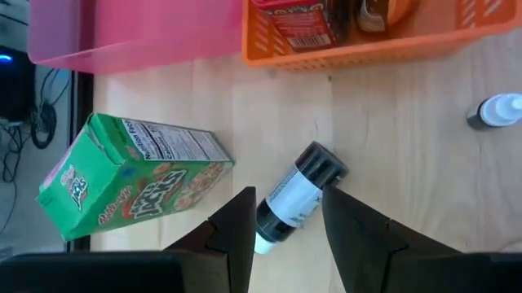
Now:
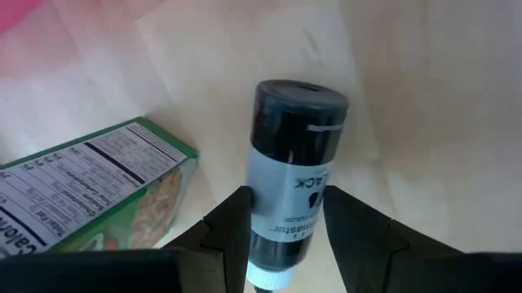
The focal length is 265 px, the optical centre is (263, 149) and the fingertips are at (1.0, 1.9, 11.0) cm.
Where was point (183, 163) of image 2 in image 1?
[226, 163]
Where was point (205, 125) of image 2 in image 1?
[245, 149]
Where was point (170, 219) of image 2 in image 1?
[199, 196]
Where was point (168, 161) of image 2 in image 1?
[220, 157]
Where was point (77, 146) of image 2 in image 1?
[185, 130]
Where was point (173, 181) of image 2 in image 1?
[217, 169]
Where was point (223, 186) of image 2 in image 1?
[240, 187]
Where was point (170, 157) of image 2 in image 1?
[222, 156]
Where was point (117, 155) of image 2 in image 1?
[199, 142]
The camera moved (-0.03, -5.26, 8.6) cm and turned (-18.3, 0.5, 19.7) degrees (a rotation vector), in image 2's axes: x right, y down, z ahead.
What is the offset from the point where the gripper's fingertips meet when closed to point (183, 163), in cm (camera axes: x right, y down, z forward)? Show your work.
In image 1: (226, 163)
Lens distortion: small
Corrected for the turn = (226, 163) rotated by (18.3, -0.5, -19.7) degrees = (215, 91)
Parallax in y = 91 − 163 = -72 px
Pixels from centre = 91 − 149 = -58 px
Depth = (focal length × move down − pixels from centre × move ahead) / parallax = (265 × (-5.26) − (-58) × 8.6) / (-72) = (-1393.9 − (-498.8)) / (-72) = -895.1 / (-72) = 12.4 cm
Right of the camera = (x − centre x) × depth / focal length = (183 − 263) × 12.4 / 265 = -3.7 cm
Down from the camera = (y − centre y) × depth / focal length = (163 − 149) × 12.4 / 265 = 0.7 cm
Offset = (right, down, depth) − fingertips = (-3.7, 0.7, 12.4) − (1.0, 1.9, 11.0) = (-4.7, -1.2, 1.4) cm
Is that point where the fingertips would close? no
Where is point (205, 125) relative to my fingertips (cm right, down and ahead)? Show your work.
In image 1: (245, 149)
Lens distortion: small
Corrected for the turn = (245, 149) rotated by (18.3, -0.5, -19.7) degrees = (228, 70)
Parallax in y = 70 − 125 = -55 px
Pixels from centre = 70 − 149 = -79 px
Depth = (focal length × move down − pixels from centre × move ahead) / parallax = (265 × (-5.26) − (-79) × 8.6) / (-55) = (-1393.9 − (-679.4)) / (-55) = -714.5 / (-55) = 13.0 cm
Right of the camera = (x − centre x) × depth / focal length = (205 − 263) × 13.0 / 265 = -2.8 cm
Down from the camera = (y − centre y) × depth / focal length = (125 − 149) × 13.0 / 265 = -1.2 cm
Offset = (right, down, depth) − fingertips = (-2.8, -1.2, 13.0) − (1.0, 1.9, 11.0) = (-3.8, -3.1, 2.0) cm
Is that point where the fingertips would close? no
